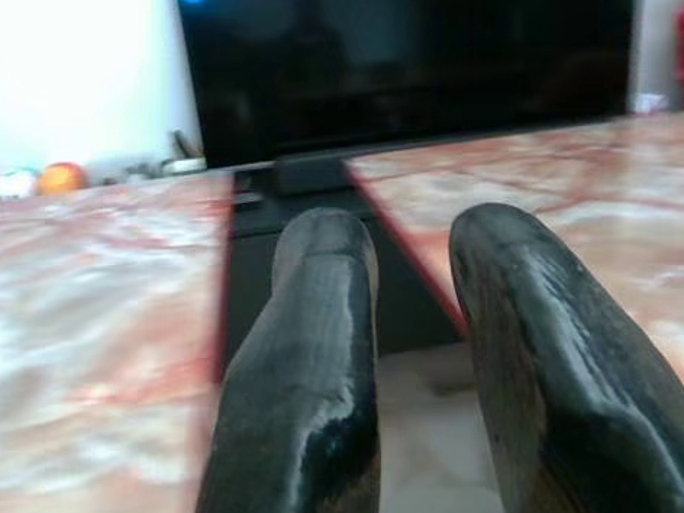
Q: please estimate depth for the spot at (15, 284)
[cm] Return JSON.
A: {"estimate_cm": 57.4}
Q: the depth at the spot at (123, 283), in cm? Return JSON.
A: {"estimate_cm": 55.9}
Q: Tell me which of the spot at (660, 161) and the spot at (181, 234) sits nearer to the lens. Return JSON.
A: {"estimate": "spot at (181, 234)"}
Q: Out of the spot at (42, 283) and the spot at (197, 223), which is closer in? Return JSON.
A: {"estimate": "spot at (42, 283)"}
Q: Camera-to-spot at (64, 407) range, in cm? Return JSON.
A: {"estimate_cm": 36.9}
